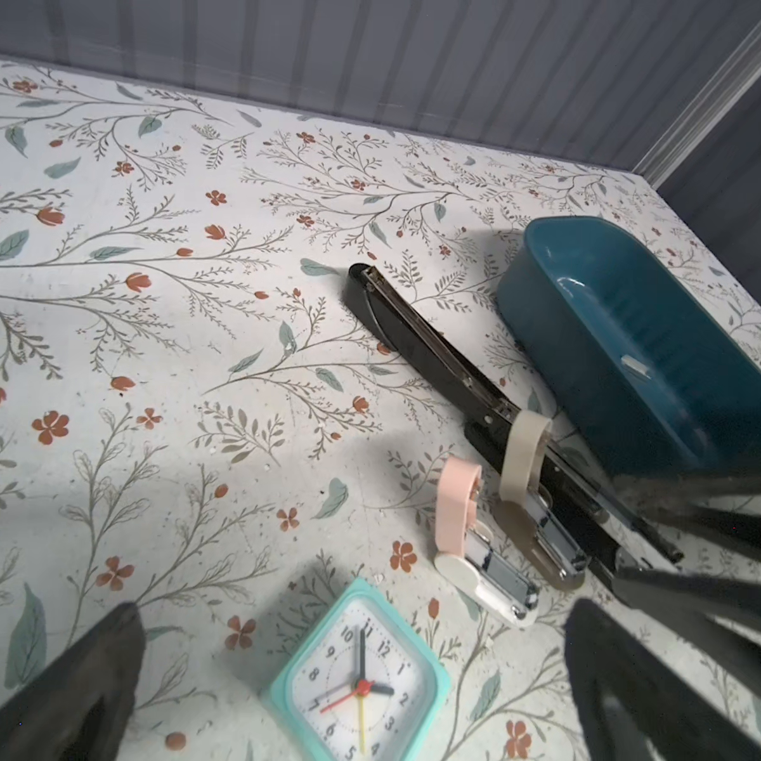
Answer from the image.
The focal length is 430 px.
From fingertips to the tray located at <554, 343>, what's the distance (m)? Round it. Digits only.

0.30

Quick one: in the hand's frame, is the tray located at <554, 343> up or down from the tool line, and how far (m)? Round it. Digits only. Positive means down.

0.04

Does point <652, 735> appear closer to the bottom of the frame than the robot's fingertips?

yes

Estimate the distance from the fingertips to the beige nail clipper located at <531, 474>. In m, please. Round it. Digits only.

0.20

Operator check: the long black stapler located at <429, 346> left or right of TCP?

right

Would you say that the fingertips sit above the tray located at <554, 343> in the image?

no

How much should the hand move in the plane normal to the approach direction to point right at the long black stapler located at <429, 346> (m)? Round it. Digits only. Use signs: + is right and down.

(0.06, 0.03)

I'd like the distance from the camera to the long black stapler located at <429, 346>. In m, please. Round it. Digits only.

0.30

